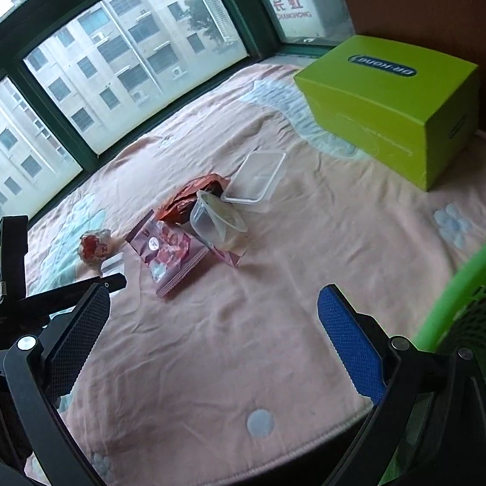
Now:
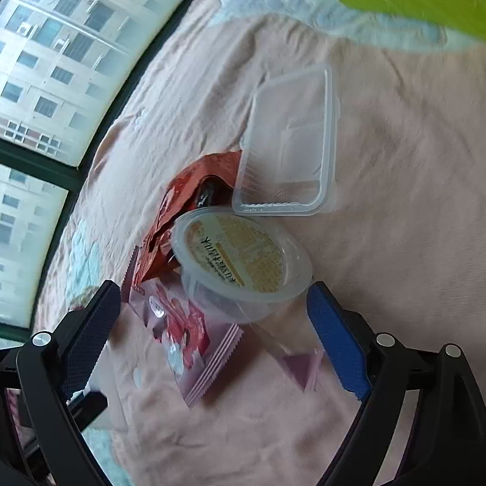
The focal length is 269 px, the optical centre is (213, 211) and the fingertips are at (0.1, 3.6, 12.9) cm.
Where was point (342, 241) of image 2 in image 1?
[264, 224]
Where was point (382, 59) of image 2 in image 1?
[317, 156]
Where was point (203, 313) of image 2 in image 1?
[191, 239]
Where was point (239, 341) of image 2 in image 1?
[204, 256]
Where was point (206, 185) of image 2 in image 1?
[212, 184]
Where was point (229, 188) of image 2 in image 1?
[222, 189]
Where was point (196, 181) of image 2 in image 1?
[206, 182]
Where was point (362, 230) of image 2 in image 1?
[274, 221]
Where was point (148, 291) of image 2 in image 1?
[152, 234]
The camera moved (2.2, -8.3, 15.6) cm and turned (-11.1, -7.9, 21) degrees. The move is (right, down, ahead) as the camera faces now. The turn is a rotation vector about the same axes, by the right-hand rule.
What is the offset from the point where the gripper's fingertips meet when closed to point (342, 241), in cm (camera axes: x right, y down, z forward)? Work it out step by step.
Match in image 1: (264, 224)
Lens distortion: large, but it mostly cancels out here
Without the rotation = (264, 224) rotated by (11.1, 7.9, -21) degrees = (296, 145)
Shift in y = 145 − 241 = -96 px
Pixels from centre = 145 − 211 = -66 px
Depth = (focal length × move down − pixels from centre × move ahead) / shift = (269 × (-8.3) − (-66) × 15.6) / (-96) = (-2232.7 − (-1029.6)) / (-96) = -1203.1 / (-96) = 12.5 cm
Right of the camera ≈ 6.6 cm
Down from the camera ≈ 1.5 cm
From the fingertips = (right, down, depth) − fingertips = (6.6, 1.5, 12.5) − (0.1, 3.6, 12.9) = (6.5, -2.1, -0.4) cm
Between the fingers? no
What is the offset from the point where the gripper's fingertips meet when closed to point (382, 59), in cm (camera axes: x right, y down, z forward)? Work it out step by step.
Match in image 1: (317, 156)
Lens distortion: too large to triangulate
Depth ≈ 12.2 cm
Right of the camera ≈ 10.5 cm
Down from the camera ≈ -9.5 cm
From the fingertips = (right, down, depth) − fingertips = (10.5, -9.5, 12.2) − (0.1, 3.6, 12.9) = (10.4, -13.1, -0.7) cm
Between the fingers? no
